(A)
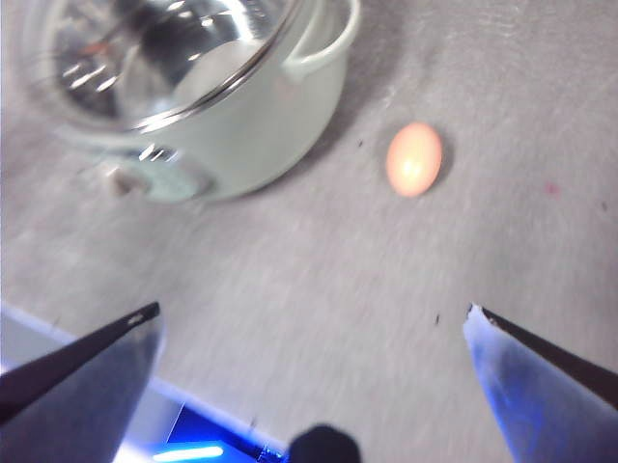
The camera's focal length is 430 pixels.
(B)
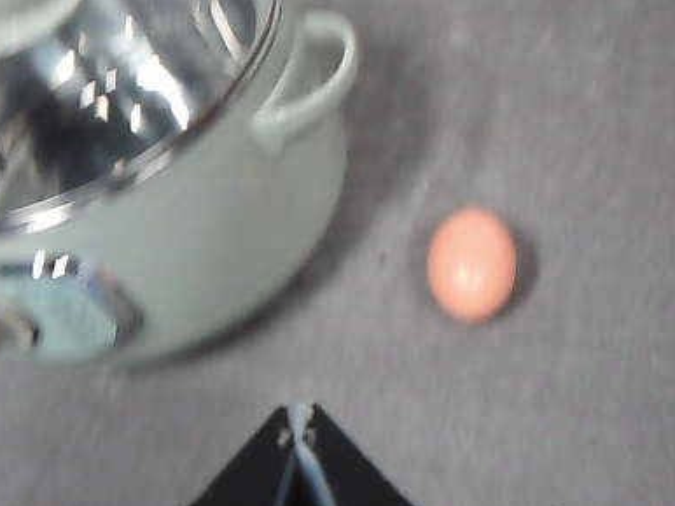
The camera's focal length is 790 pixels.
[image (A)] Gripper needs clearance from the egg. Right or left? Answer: left
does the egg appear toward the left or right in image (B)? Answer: right
